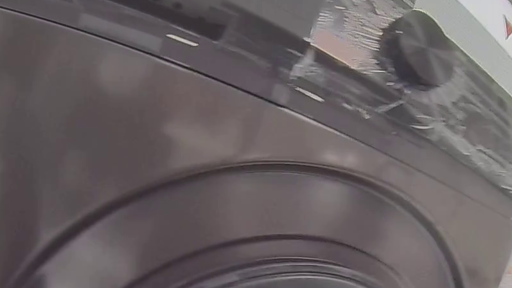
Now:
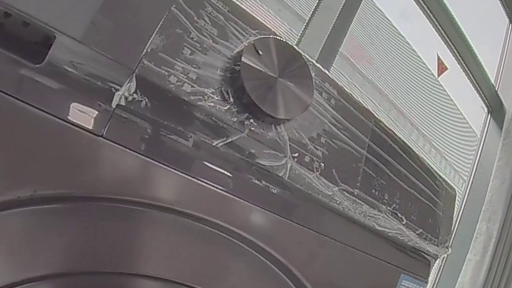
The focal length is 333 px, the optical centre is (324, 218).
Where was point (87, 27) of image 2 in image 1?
[254, 4]
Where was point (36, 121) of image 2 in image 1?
[222, 94]
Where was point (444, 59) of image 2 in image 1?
[511, 19]
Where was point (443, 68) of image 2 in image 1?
[510, 29]
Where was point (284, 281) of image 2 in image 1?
[429, 238]
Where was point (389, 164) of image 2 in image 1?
[510, 125]
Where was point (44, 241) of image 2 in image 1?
[224, 210]
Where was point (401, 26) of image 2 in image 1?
out of view
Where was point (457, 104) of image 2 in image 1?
out of view
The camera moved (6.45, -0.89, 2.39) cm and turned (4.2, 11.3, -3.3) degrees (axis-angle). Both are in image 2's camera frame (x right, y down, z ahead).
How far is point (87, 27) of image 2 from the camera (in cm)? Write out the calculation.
In image 1: (254, 4)
Lens distortion: too large to triangulate
Estimated depth ≈ 13.7 cm
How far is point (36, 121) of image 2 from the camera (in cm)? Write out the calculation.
In image 1: (222, 94)
Lens distortion: too large to triangulate
Estimated depth ≈ 13.8 cm
